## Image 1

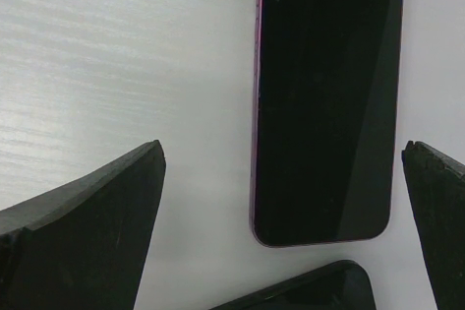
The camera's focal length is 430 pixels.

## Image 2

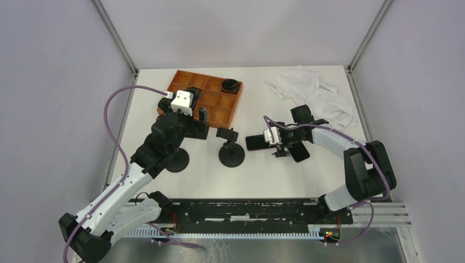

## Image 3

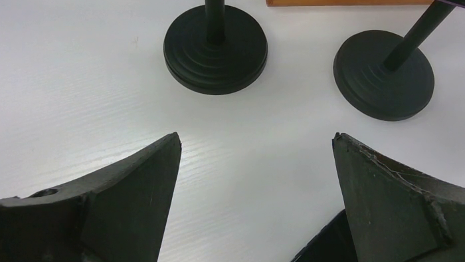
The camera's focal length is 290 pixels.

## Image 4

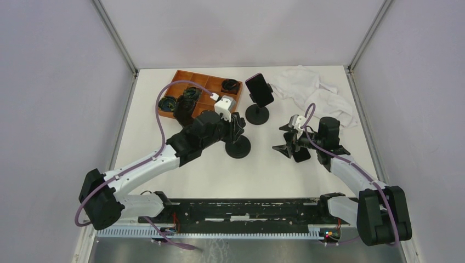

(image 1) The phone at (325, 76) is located 2 inches from the end effector's fingertips.
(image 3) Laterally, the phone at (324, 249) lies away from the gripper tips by 2 inches to the right.
